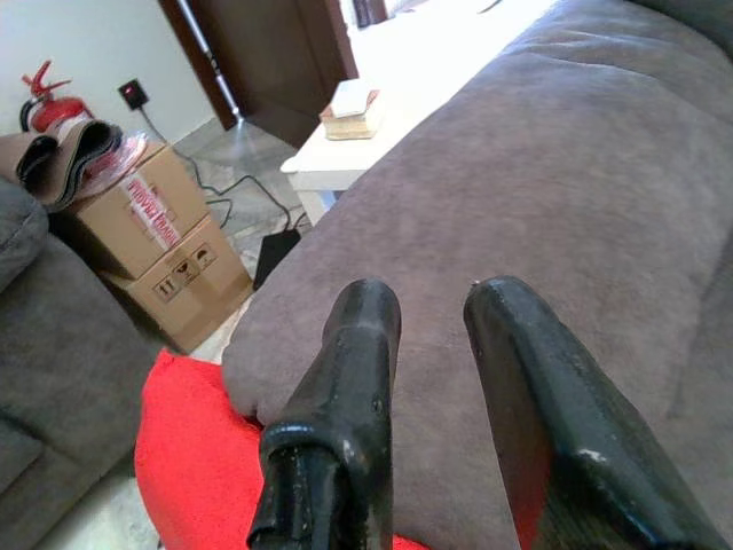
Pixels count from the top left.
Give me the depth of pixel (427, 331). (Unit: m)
0.246 m
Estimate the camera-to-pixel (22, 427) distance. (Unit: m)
0.666 m
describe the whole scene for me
A room with grey-brown upholstered seating, a bright red cushion or fabric low in the frame, and two black gripper fingers in front. Two cardboard boxes are stacked on the left with a red fire extinguisher behind them. A white table with a small stack of items on it stands near a dark brown door at the back.
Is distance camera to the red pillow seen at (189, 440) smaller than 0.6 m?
Yep
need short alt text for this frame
Black gripper fingers over a grey-brown sofa
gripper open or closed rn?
It's open, with a clear gap between the fingers.
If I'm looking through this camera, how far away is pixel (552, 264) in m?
0.267 m
